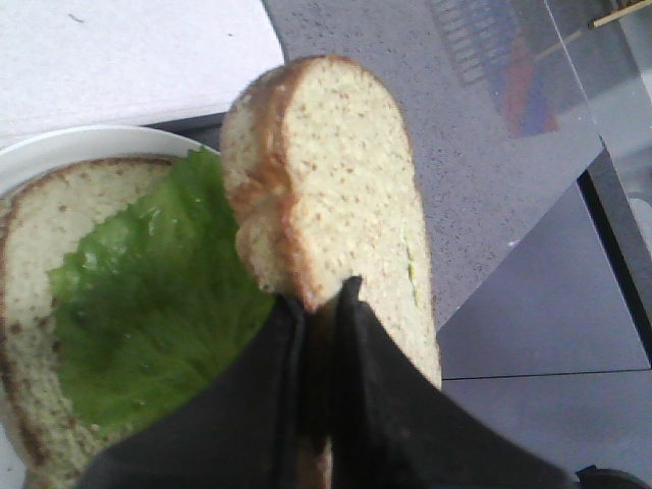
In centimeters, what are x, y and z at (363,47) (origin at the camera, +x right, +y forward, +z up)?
(2.8, 38.9, 13.5)

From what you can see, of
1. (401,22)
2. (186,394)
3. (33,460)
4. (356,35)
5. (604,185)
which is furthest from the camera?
(604,185)

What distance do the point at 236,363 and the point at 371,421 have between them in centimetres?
2.8

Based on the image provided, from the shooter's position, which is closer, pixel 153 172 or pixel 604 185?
pixel 153 172

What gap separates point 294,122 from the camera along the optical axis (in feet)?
0.39

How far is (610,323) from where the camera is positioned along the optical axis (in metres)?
0.85

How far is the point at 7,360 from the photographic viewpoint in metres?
0.15

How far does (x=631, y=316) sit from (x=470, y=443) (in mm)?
905

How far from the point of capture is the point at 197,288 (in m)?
0.19

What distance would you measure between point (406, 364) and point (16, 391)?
127 mm

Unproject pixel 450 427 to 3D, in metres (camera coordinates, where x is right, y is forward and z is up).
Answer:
(0.017, 0.070, -0.028)

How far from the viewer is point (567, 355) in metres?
0.90

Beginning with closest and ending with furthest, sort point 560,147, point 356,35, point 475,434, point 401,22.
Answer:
point 475,434 → point 356,35 → point 401,22 → point 560,147

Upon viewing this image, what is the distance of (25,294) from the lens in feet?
0.53

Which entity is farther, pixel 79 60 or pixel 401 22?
pixel 401 22

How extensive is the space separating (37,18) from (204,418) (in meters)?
0.21

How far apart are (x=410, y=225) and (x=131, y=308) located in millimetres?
100

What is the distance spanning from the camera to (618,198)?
2.657ft

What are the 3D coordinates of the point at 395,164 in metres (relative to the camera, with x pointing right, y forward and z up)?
(0.022, 0.157, 0.018)

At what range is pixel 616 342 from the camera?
0.85 m

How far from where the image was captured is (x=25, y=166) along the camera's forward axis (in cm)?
17.7

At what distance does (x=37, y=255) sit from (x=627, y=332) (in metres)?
0.91
